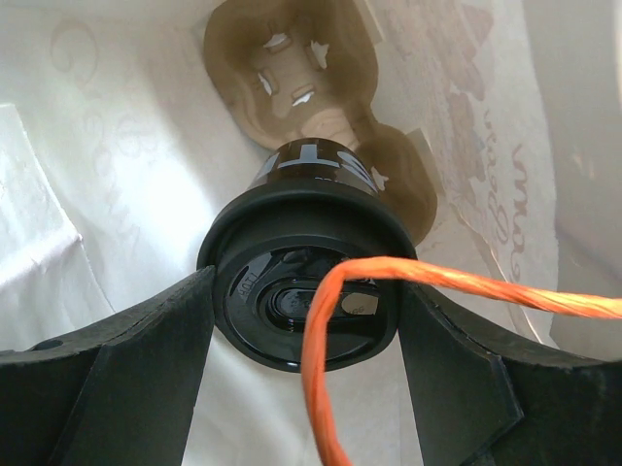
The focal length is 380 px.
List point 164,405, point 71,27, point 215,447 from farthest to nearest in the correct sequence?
point 215,447 → point 71,27 → point 164,405

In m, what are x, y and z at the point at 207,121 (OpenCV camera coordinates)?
(-0.086, -0.085, 0.297)

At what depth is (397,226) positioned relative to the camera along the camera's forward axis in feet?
0.448

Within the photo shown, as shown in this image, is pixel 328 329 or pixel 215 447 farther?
pixel 215 447

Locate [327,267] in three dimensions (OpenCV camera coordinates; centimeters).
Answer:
(0.3, 1.3, 13.5)

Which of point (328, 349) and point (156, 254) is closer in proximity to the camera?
point (328, 349)

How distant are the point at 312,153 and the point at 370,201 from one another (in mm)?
54

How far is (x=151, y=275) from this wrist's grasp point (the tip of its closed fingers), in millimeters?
194

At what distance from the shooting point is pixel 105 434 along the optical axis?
73mm

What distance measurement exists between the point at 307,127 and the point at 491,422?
27.0 centimetres

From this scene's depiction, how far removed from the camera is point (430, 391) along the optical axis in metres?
0.103

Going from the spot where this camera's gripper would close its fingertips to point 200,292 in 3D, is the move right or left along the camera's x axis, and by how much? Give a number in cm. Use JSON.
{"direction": "left", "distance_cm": 3.4}

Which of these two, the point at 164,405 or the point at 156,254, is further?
the point at 156,254

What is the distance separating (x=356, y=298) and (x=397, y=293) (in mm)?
15

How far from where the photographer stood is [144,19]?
270mm

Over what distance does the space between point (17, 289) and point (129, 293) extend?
0.233 feet

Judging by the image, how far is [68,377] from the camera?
62 mm

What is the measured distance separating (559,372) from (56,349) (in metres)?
0.084

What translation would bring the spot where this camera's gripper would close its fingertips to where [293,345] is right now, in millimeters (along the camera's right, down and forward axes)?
(-5, 27, 3)

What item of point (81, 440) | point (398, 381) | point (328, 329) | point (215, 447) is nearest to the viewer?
point (81, 440)

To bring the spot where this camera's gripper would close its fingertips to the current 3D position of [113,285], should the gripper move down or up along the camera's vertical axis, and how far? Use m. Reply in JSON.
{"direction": "down", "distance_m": 0.023}

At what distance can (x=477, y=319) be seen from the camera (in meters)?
0.095

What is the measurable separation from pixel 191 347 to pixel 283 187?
0.060 metres

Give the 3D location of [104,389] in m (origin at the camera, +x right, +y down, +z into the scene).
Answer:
(-0.041, 0.031, 0.073)

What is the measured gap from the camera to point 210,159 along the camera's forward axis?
302 mm

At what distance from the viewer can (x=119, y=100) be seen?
0.271m

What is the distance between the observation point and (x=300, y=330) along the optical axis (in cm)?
14.9
